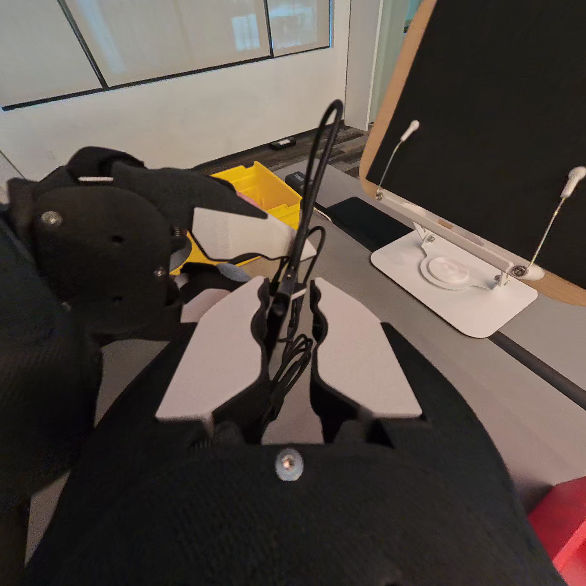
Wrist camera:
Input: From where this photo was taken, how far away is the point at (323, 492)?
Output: approximately 0.046 metres
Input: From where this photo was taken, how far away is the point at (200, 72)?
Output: approximately 2.229 metres
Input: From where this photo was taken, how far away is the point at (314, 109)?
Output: approximately 2.917 metres
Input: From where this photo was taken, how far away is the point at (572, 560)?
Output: approximately 0.209 metres
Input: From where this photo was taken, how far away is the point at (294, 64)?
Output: approximately 2.536 metres
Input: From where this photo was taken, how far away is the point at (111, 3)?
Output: approximately 1.770 metres
